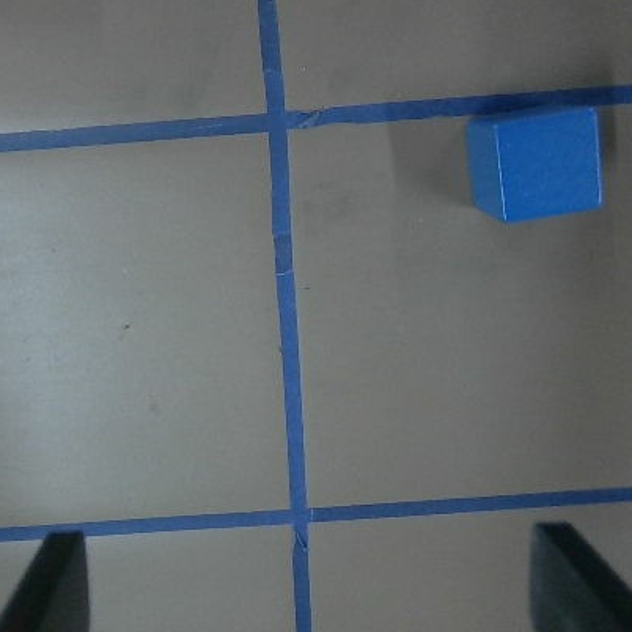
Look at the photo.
How much more must the gripper move forward for its fingers to be level with the blue block? A rough figure will do. Answer in a sentence. The blue block is 197 mm ahead.
What lateral offset separates the blue block from the gripper's fingertips? A rough figure will do. Tell me briefly. 122 mm to the right, roughly.
wrist view, how much up or down to line the jaws with the blue block? A rough figure will do. Tell me briefly. Estimate: 94 mm up.
